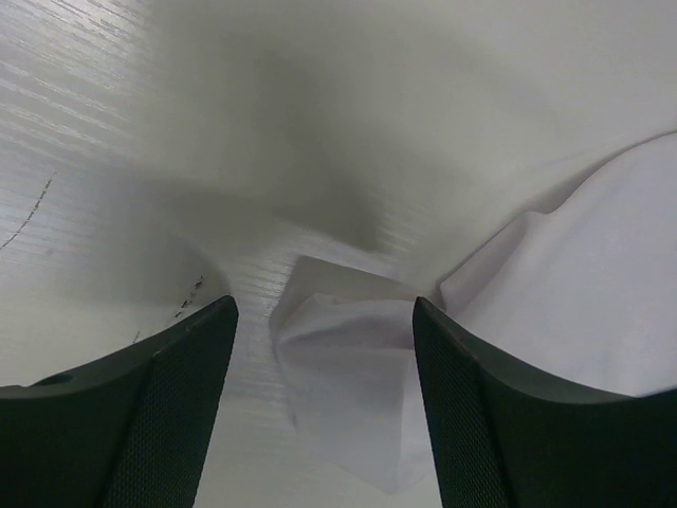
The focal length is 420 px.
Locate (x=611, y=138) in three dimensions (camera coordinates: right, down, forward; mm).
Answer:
(113, -50, 170)

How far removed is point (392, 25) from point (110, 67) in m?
0.08

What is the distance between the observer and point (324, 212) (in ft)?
0.48

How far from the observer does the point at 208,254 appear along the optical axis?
0.462ft

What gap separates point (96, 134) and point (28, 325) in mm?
67

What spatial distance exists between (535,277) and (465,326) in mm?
40

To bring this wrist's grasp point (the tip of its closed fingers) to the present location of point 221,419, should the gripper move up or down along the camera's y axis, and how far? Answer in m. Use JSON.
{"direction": "down", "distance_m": 0.052}

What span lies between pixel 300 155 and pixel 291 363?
0.09 m

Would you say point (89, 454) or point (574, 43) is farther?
point (574, 43)

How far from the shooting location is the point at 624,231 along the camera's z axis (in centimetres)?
19.7

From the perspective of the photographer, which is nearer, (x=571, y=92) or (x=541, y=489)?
(x=541, y=489)

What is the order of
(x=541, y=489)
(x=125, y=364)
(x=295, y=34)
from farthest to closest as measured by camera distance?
(x=295, y=34)
(x=125, y=364)
(x=541, y=489)

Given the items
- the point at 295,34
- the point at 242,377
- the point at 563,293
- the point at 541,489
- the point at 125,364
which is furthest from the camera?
the point at 563,293

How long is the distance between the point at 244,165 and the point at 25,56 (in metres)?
0.06

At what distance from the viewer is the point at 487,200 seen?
0.542 ft

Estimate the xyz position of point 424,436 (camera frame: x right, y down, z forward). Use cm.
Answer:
(4.6, 9.5, 22.0)

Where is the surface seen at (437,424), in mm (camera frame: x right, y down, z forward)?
(27, 45, 111)

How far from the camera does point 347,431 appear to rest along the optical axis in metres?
0.20

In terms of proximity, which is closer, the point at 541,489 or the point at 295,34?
the point at 541,489

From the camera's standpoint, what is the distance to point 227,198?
13.5 cm

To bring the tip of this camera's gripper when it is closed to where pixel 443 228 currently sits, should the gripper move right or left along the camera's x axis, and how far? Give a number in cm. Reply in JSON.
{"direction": "right", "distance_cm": 4.8}

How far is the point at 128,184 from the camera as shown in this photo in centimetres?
12.4

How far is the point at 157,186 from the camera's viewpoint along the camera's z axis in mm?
126

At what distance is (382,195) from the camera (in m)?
0.15

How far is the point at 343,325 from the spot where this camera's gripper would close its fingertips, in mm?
26

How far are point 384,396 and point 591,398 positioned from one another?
143 mm

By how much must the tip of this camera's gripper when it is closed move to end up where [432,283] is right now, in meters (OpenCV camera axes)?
(0.046, -0.006, 0.026)
